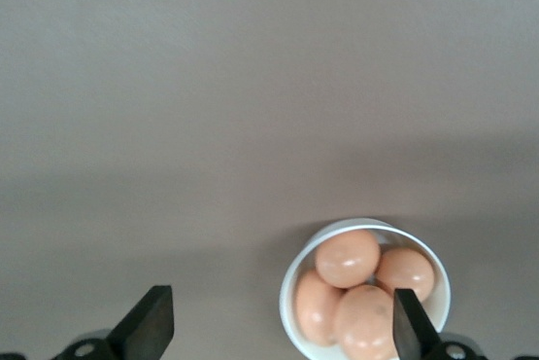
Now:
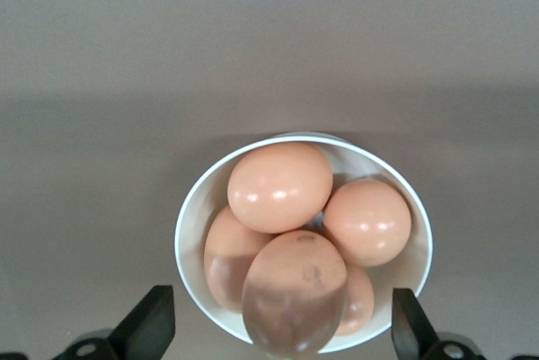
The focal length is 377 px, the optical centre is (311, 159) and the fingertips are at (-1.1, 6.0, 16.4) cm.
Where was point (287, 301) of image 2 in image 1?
[367, 330]
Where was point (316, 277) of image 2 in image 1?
[383, 312]
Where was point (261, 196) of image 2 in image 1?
[340, 264]
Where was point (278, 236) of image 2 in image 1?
[351, 290]
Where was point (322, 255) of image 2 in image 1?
[384, 299]
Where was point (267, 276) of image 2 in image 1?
[352, 315]
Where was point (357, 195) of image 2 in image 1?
[398, 259]
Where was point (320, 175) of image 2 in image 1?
[372, 248]
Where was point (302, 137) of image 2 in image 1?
[360, 225]
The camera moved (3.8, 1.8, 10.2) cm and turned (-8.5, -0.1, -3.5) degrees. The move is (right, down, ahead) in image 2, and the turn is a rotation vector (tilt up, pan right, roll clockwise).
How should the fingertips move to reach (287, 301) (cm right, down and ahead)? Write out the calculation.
Match in image 1: (367, 330)
Lens distortion: small
Corrected for the turn = (367, 330) rotated by (8.5, 0.1, 3.5) degrees = (356, 269)
Parallax in x = 356 - 287 = 69 px
Pixels from centre = 356 - 311 = 45 px
Depth = (focal length · move right - pixels from centre · move ahead) / parallax = (377 · 3.8 - 45 · 10.2) / 69 = (1432.6 - 459) / 69 = 973.6 / 69 = 14.1 cm
Right of the camera = (x - centre x) · depth / focal length = (287 - 311) · 14.1 / 377 = -0.9 cm
Down from the camera = (y - centre y) · depth / focal length = (301 - 159) · 14.1 / 377 = 5.3 cm
Offset = (right, down, depth) - fingertips = (-0.9, 5.3, 14.1) - (-1.1, 6.0, 16.4) = (0.2, -0.7, -2.3) cm
If I closed now, would that point be between the fingertips? yes
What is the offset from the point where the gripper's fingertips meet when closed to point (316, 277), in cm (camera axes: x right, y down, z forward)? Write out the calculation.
Match in image 1: (383, 312)
Lens distortion: small
Corrected for the turn = (383, 312) rotated by (8.5, 0.1, 3.5) degrees = (373, 254)
Parallax in x = 373 - 316 = 57 px
Pixels from centre = 373 - 311 = 62 px
Depth = (focal length · move right - pixels from centre · move ahead) / parallax = (377 · 3.8 - 62 · 10.2) / 57 = (1432.6 - 632.4) / 57 = 800.2 / 57 = 14.0 cm
Right of the camera = (x - centre x) · depth / focal length = (316 - 311) · 14.0 / 377 = 0.2 cm
Down from the camera = (y - centre y) · depth / focal length = (277 - 159) · 14.0 / 377 = 4.4 cm
Offset = (right, down, depth) - fingertips = (0.2, 4.4, 14.0) - (-1.1, 6.0, 16.4) = (1.3, -1.6, -2.4) cm
If I closed now, would that point be between the fingertips? no
